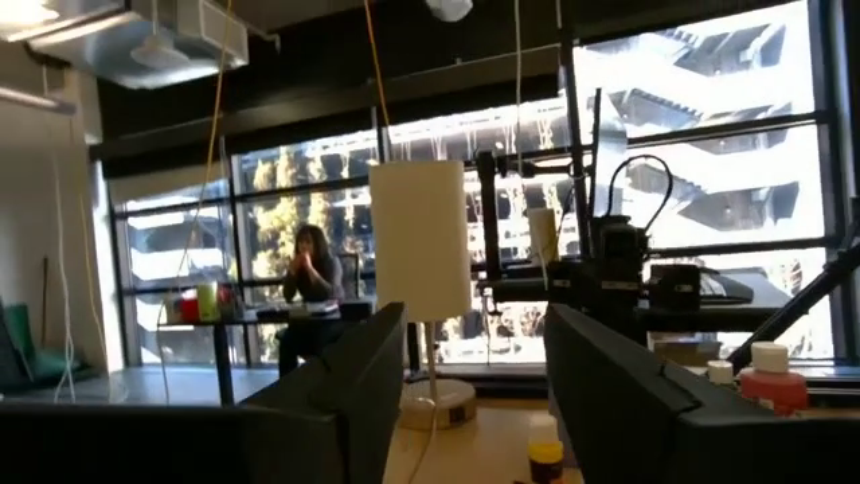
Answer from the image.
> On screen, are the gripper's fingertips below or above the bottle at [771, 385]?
above
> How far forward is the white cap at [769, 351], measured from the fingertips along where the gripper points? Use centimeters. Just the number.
24.7
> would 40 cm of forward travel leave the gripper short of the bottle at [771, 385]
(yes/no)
no
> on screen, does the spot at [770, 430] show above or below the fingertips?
below
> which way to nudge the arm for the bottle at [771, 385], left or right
right
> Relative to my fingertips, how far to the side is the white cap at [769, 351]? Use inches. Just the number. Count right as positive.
11.8
